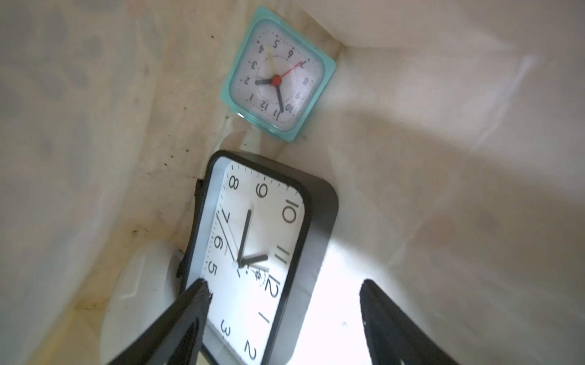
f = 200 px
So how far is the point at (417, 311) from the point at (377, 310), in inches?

2.3 inches

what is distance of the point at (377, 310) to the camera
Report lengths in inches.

3.1 inches

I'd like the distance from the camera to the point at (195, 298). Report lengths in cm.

8.3 centimetres

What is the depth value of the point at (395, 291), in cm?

12.4 centimetres

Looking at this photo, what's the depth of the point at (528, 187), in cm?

9.5 centimetres

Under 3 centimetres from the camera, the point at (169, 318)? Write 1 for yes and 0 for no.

0

